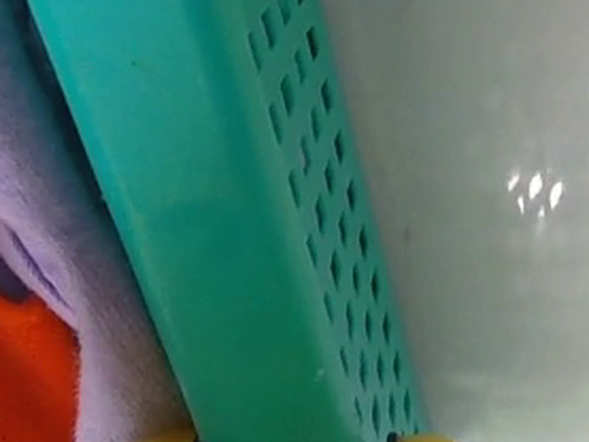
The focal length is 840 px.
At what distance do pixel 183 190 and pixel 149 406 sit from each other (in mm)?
30

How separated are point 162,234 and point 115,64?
1.5cm

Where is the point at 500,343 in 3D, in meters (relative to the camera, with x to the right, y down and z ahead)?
(0.048, 0.028, 0.196)

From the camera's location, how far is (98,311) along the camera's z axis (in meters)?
0.09

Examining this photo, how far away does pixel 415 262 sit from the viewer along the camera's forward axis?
0.19m

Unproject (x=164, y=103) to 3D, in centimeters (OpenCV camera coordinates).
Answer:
(-1.1, -1.0, 6.9)

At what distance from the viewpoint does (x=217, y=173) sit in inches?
2.78

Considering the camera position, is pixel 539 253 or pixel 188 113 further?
pixel 539 253

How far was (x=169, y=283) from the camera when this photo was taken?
0.08 m

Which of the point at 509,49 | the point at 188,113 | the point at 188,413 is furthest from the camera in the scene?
the point at 509,49

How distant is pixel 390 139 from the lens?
17.9 cm

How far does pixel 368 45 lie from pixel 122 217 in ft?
0.35

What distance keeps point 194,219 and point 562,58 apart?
0.11 m

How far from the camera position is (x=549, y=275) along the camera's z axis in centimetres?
18.1

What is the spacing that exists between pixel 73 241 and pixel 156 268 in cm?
2.0

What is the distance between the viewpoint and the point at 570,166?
0.17 m

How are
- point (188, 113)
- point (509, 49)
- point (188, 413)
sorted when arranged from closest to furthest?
point (188, 113)
point (188, 413)
point (509, 49)

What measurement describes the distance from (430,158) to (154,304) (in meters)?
0.11

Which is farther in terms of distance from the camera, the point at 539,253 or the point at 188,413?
the point at 539,253

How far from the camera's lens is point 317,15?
15.8 centimetres

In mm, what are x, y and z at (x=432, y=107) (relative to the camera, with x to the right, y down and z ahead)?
(29, -24, 171)

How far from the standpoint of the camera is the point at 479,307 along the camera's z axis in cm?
19.3

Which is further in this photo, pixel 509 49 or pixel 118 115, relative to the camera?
pixel 509 49
